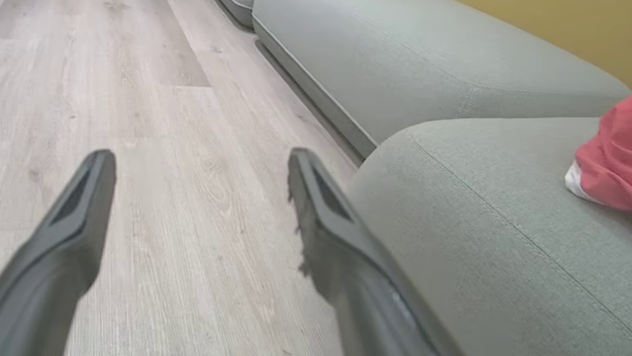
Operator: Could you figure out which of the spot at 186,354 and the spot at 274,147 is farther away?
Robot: the spot at 274,147
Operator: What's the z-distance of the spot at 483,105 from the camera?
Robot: 913 millimeters
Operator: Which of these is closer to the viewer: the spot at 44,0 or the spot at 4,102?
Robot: the spot at 4,102
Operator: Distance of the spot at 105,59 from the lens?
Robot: 1330 millimeters
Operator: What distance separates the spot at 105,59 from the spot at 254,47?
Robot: 626 millimeters
